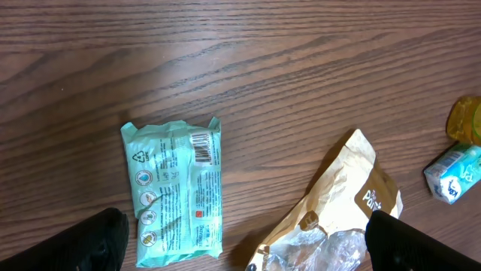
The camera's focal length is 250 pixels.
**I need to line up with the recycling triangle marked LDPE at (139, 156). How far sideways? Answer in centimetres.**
left: 7.7 centimetres

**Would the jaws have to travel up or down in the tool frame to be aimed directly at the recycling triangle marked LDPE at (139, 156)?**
down

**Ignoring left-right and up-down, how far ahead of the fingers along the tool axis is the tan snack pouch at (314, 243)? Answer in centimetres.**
~11.2 centimetres

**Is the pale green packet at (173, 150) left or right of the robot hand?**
left

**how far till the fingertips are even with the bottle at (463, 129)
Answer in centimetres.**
~20.9 centimetres

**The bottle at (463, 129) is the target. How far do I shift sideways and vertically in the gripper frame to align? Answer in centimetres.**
right: 28.2 centimetres, down: 5.5 centimetres

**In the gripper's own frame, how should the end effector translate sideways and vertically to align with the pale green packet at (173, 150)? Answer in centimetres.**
left: 5.3 centimetres, down: 2.3 centimetres

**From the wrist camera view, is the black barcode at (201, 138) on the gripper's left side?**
yep

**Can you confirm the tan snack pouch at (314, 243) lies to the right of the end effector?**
yep

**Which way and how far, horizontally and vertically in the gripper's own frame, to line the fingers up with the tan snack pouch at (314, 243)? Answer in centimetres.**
right: 7.9 centimetres, down: 14.5 centimetres

